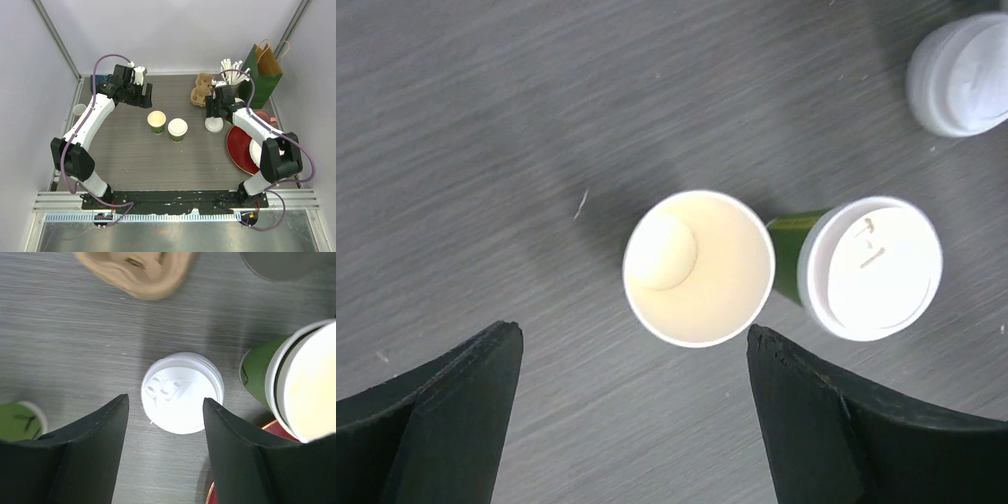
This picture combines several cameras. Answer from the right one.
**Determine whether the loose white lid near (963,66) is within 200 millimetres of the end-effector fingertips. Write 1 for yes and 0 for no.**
0

